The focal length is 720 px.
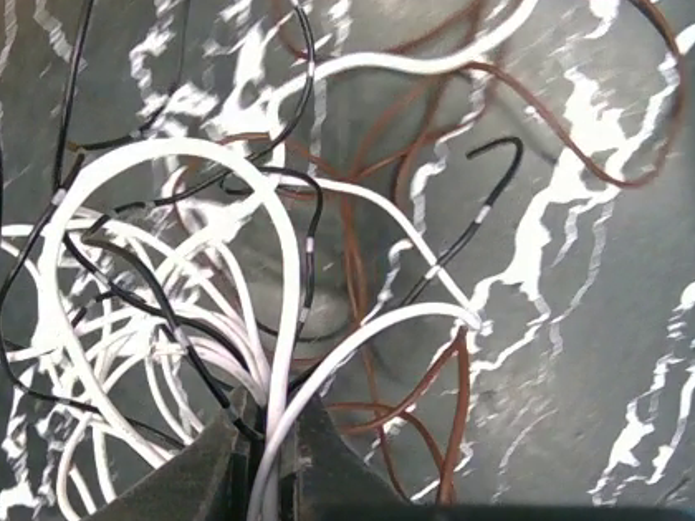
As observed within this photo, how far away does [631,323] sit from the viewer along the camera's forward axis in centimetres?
22.8

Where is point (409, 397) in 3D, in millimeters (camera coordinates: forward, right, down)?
(239, 21, 46)

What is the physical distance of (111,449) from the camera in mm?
253

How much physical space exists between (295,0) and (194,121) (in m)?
0.047

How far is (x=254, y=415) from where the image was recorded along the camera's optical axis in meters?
0.123

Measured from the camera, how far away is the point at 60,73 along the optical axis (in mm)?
225

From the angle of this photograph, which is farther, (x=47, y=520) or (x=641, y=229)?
(x=47, y=520)

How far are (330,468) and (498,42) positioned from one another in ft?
0.510

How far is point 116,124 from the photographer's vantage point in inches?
8.96

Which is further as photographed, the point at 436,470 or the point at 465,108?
the point at 436,470

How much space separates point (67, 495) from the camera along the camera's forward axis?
261 mm

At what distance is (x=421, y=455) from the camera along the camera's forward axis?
244mm

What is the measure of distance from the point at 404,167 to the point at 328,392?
79 millimetres

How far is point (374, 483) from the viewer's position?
88 millimetres

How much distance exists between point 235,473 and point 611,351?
0.167 metres

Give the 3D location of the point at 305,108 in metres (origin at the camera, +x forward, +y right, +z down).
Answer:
(0.222, -0.013, -0.046)
